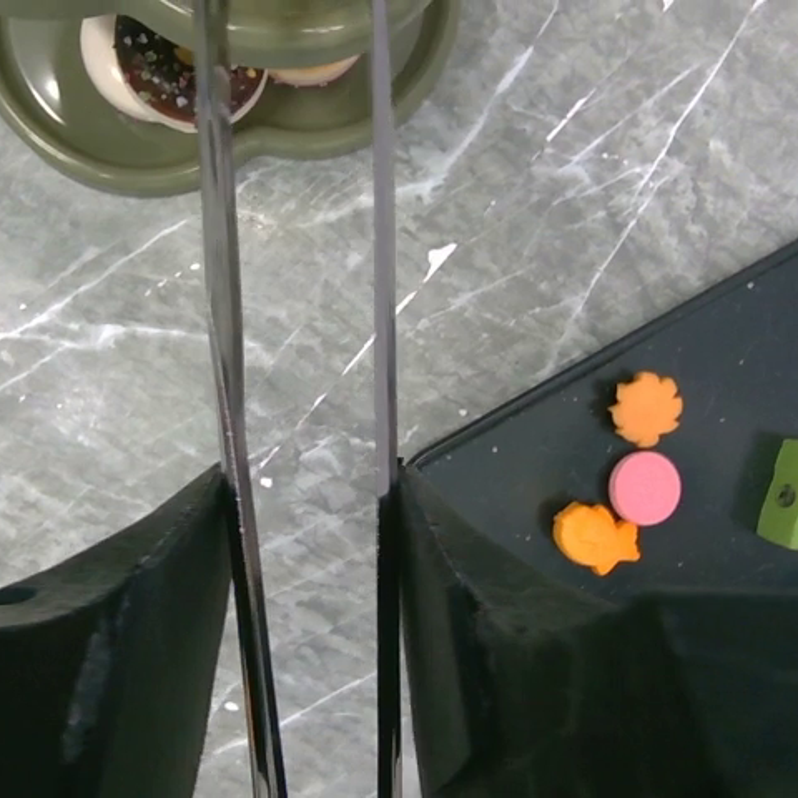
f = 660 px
**Question:** Sliding the olive-green three-tier stand seen at (22, 42) straight sideways out of the frame, which way is the shorter trip, left or right?
**Answer:** left

**Question:** Would nudging the fish-shaped orange pastry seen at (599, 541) a little to the left in the camera's view make the gap between the fish-shaped orange pastry and the gripper larger or smaller?
**Answer:** smaller

**Question:** Which side of the fish-shaped orange pastry is its far side from the gripper, right or left, as the camera sees it?
**Answer:** right

